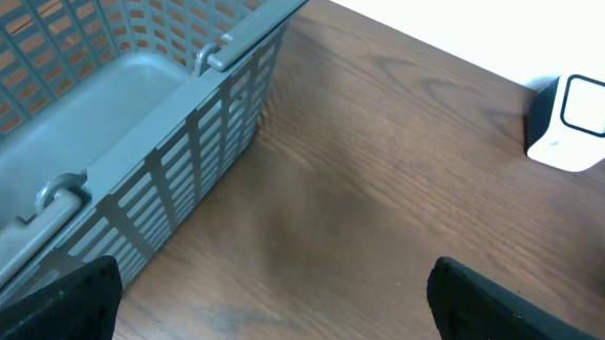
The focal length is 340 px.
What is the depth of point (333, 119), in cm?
51.7
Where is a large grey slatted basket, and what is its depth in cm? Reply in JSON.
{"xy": [105, 62], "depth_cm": 47.9}
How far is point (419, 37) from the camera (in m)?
0.623
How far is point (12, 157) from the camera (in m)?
0.408
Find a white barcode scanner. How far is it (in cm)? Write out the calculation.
Location: (566, 113)
Endpoints: (565, 76), (565, 169)
Size in the image = 169 − 76 = 93 px
True size ≈ 13.7 cm
Depth = focal length × true size / size in the image = 340 × 13.7 / 93 = 50.1 cm
